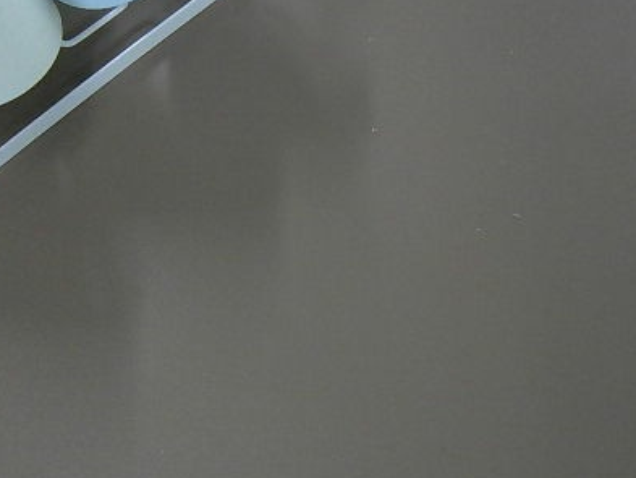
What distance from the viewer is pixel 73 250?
0.42m

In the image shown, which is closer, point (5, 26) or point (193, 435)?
point (5, 26)

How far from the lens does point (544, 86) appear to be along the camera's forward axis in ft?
1.33

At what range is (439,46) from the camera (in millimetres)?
413

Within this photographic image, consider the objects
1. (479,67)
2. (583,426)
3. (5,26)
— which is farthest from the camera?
(479,67)

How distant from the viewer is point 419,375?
394 mm

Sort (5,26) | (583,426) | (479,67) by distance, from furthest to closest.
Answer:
(479,67)
(583,426)
(5,26)

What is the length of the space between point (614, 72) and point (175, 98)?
0.24m

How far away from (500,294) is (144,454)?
20.1 centimetres

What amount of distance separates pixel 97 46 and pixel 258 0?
92mm

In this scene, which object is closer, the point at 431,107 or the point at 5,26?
the point at 5,26

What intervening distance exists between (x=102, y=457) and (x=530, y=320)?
23.1 cm

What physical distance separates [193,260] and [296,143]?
8.4 cm

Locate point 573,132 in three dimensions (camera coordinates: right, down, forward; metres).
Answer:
(0.140, -0.058, 0.400)

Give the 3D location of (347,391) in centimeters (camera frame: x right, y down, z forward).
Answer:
(1.5, 7.9, 39.6)

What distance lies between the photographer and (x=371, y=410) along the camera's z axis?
0.39 m

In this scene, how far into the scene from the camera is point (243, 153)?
417 millimetres

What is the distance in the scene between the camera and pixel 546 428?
15.12 inches

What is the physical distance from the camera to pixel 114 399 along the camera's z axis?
408mm

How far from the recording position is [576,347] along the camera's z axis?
0.39 m

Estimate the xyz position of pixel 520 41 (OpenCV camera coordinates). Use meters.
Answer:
(0.113, -0.111, 0.408)

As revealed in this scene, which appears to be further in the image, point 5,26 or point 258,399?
point 258,399

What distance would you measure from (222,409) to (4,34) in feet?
0.68
